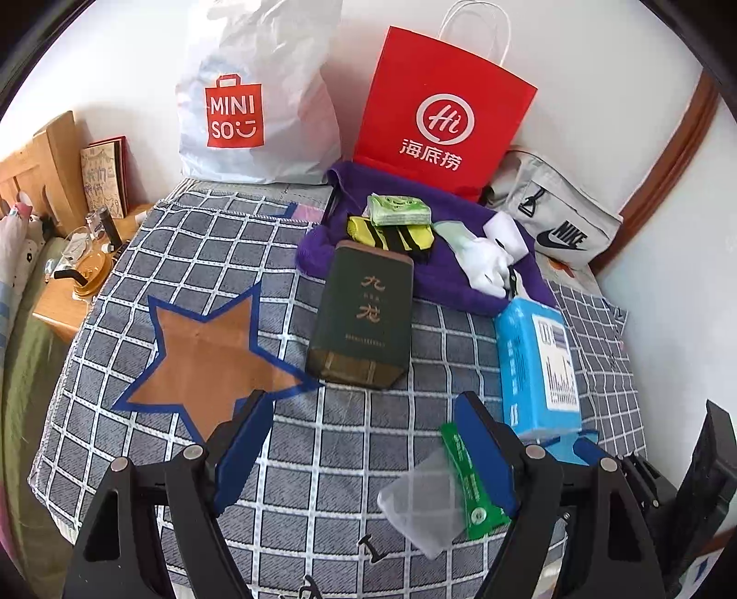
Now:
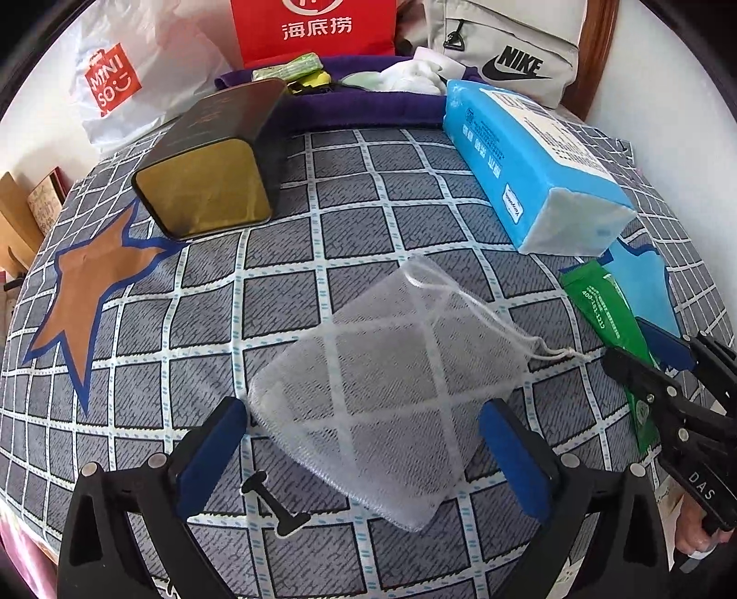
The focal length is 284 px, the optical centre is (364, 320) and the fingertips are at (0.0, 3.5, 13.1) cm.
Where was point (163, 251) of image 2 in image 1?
[301, 383]
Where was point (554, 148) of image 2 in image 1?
[552, 392]
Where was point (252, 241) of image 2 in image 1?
[373, 405]
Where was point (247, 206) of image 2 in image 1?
[368, 371]
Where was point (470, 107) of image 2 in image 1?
[520, 336]
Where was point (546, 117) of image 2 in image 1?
[562, 349]
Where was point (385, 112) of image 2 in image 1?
[464, 304]
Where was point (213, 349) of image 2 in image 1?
[350, 472]
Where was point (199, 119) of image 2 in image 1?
[363, 310]
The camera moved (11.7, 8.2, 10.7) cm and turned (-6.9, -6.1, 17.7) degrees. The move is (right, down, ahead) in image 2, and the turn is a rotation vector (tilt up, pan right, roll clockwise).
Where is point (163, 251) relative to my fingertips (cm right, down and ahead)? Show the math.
In image 1: (301, 383)
Lens distortion: too large to triangulate
Estimated depth ≈ 14.8 cm
Right of the camera ≈ -13.2 cm
Down from the camera ≈ -4.5 cm
From the fingertips = (right, down, depth) - fingertips = (-13.2, -4.5, 14.8) - (0.0, 3.5, 13.1) = (-13.2, -8.0, 1.7) cm
Between the fingers? no
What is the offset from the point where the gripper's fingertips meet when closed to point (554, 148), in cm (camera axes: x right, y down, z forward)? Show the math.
In image 1: (552, 392)
Lens distortion: too large to triangulate
Estimated depth ≈ 11.5 cm
Right of the camera ≈ 11.2 cm
Down from the camera ≈ -10.1 cm
From the fingertips = (right, down, depth) - fingertips = (11.2, -10.1, 11.5) - (0.0, 3.5, 13.1) = (11.2, -13.6, -1.6) cm
Between the fingers? no
